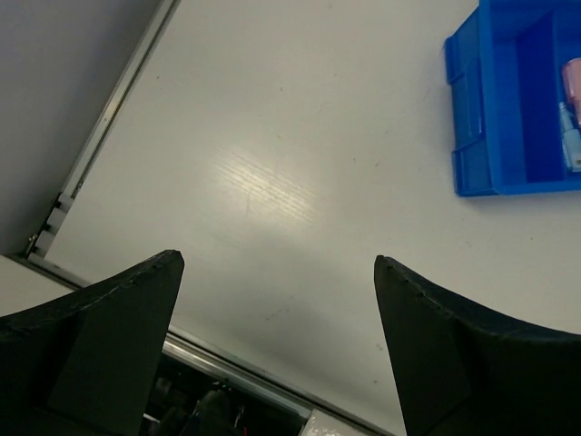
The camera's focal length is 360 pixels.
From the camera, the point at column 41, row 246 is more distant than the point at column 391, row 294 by 11.2 in.
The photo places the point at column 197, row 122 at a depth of 16.1 in.
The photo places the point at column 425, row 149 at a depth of 16.4 in.
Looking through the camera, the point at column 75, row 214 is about 15.9 in away.
